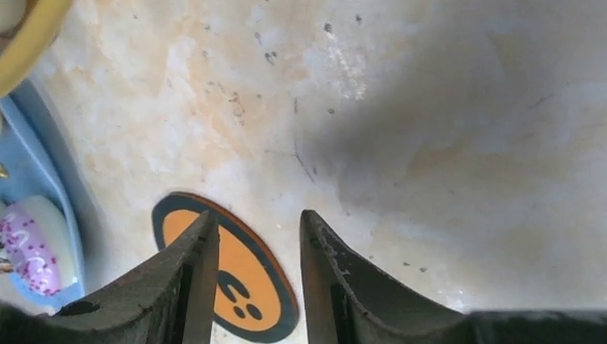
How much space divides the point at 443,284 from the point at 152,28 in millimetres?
139

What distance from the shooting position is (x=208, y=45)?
156mm

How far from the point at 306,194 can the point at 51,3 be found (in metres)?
0.099

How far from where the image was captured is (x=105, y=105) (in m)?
0.213

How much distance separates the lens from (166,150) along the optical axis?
200mm

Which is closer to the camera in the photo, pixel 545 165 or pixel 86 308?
pixel 86 308

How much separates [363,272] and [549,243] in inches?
2.28

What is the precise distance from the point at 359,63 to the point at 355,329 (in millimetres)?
82

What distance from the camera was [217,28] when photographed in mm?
149

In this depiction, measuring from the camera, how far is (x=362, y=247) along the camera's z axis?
159 millimetres

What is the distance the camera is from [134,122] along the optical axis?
20.5cm

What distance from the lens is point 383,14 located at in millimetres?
116

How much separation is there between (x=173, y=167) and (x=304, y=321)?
9.1cm

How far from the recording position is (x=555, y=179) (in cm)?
11.2

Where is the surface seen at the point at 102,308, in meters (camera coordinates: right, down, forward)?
(-0.032, 0.022, 0.070)

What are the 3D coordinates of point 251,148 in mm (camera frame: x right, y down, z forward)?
(-20, -9, 168)

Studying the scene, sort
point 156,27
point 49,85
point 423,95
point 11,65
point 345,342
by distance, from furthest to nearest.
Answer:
point 49,85, point 156,27, point 423,95, point 11,65, point 345,342

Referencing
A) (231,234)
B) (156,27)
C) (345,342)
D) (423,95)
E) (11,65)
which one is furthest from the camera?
(231,234)

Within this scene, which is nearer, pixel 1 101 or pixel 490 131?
pixel 490 131

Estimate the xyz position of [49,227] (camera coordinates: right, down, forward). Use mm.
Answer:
(-163, 35, 277)

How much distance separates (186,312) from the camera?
0.281 ft

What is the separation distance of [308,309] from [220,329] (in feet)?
0.466
